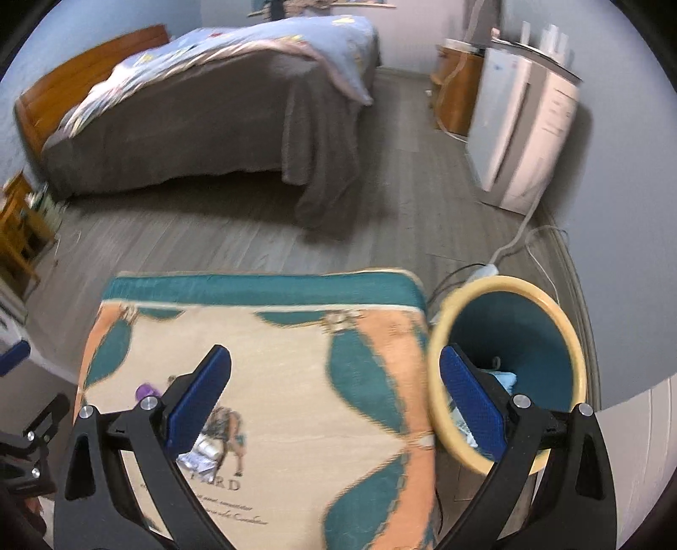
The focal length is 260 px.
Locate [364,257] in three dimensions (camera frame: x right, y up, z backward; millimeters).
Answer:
(76, 49, -666)

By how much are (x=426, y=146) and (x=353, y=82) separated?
0.68m

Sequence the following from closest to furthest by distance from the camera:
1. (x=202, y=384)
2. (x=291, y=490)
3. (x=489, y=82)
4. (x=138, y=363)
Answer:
(x=202, y=384) → (x=291, y=490) → (x=138, y=363) → (x=489, y=82)

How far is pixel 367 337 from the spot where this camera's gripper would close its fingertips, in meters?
0.17

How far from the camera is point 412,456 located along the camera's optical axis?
21.0 cm

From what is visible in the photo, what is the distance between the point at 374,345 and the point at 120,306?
0.39 meters

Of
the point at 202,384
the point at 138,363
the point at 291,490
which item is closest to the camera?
the point at 202,384

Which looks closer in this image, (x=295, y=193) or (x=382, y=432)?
(x=382, y=432)

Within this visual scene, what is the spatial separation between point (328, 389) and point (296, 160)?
51.0cm

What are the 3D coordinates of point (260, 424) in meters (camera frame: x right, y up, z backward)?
(-0.081, -0.160, -0.241)

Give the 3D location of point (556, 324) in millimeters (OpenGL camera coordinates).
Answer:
(321, -69, -272)

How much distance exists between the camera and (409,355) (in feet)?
0.91

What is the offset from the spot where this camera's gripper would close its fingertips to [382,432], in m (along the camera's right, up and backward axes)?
(0.047, -0.122, -0.099)

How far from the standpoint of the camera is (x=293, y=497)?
0.629 feet

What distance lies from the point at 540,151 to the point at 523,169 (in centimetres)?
9.4

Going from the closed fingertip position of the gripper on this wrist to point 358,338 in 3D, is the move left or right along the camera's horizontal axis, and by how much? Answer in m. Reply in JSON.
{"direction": "right", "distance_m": 0.025}

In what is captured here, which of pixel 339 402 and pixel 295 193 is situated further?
pixel 295 193

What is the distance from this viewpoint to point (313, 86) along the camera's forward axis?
0.46 m

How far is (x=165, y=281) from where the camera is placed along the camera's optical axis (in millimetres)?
335

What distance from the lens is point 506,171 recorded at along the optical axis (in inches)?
26.87

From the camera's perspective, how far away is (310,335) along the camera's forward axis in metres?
0.30

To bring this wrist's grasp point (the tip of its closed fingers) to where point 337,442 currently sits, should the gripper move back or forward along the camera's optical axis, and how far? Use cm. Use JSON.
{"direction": "forward", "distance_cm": 9.7}

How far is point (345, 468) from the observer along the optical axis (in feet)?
0.69

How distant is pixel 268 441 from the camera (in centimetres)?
23.0

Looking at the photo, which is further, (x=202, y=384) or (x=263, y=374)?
(x=263, y=374)

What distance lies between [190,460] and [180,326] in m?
0.18

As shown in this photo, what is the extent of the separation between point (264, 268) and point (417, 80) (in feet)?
8.62
